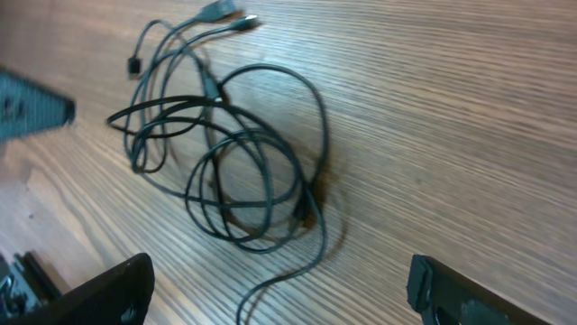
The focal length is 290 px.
### Measuring the black plug seen at <132, 60>'s sideways offset from the gripper along the camera's right-to-left axis, is it negative or positive?
Positive

### If the photo were rotated 90 degrees counterclockwise, would the small plug seen at <247, 23> appear above or below the black plug seen at <132, 60>?
Above

